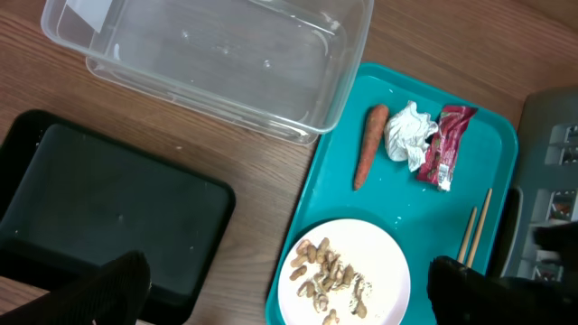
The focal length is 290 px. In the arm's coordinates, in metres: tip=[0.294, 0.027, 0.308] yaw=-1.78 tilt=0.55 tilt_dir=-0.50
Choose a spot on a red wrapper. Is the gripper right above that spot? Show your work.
Red wrapper: at (436, 170)
Where the gripper would land: (250, 202)
Gap right in the picture ~ 0.264 m
Gap up in the picture ~ 0.047 m
Picture right, in the arm's axes = (cos(yaw), sin(yaw)) = (cos(-1.78), sin(-1.78)) = (-0.208, -0.978)
Picture up, in the arm's axes = (-sin(yaw), cos(yaw)) = (0.978, -0.208)
Move = gap right * picture right + gap up * picture up = 0.264 * (-0.208, -0.978) + 0.047 * (0.978, -0.208) = (-0.009, -0.268) m
Goal = tip + move = (0.294, 0.027) + (-0.009, -0.268) = (0.285, -0.241) m
Distance to move = sqrt((-0.009)**2 + (-0.268)**2) = 0.268 m
Lined up (within 0.02 m)? 0.268 >= 0.02, so no
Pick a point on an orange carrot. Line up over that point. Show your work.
Orange carrot: at (380, 112)
Where the gripper would land: (250, 202)
Gap right in the picture ~ 0.178 m
Gap up in the picture ~ 0.127 m
Picture right, in the arm's axes = (cos(yaw), sin(yaw)) = (cos(-1.78), sin(-1.78)) = (-0.208, -0.978)
Picture up, in the arm's axes = (-sin(yaw), cos(yaw)) = (0.978, -0.208)
Move = gap right * picture right + gap up * picture up = 0.178 * (-0.208, -0.978) + 0.127 * (0.978, -0.208) = (0.087, -0.200) m
Goal = tip + move = (0.294, 0.027) + (0.087, -0.200) = (0.381, -0.173) m
Distance to move = sqrt(0.087**2 + (-0.200)**2) = 0.218 m
Lined up before moving (within 0.02 m)? 0.218 >= 0.02, so no
